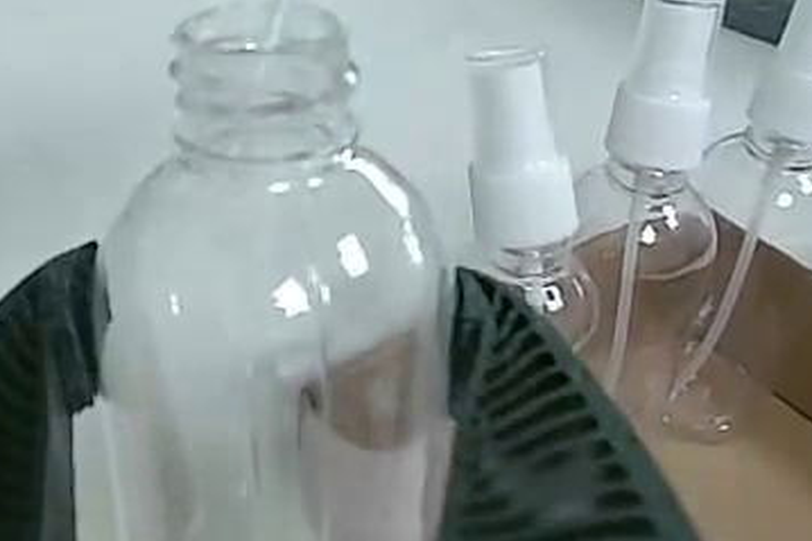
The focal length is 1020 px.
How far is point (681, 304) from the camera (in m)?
0.31
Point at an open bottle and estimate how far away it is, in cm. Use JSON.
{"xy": [265, 284], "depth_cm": 12.1}
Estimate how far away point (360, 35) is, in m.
0.57
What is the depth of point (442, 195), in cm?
46.2
